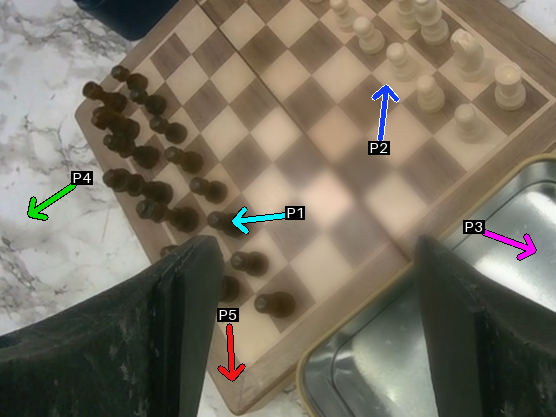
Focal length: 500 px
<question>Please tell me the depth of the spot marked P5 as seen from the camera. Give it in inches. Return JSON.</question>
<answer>{"result_in": 12.6}</answer>
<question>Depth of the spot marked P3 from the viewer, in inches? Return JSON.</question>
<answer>{"result_in": 10.5}</answer>
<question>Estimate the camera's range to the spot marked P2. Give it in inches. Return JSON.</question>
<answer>{"result_in": 12.1}</answer>
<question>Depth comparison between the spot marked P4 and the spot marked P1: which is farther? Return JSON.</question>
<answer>{"result": "spot marked P4"}</answer>
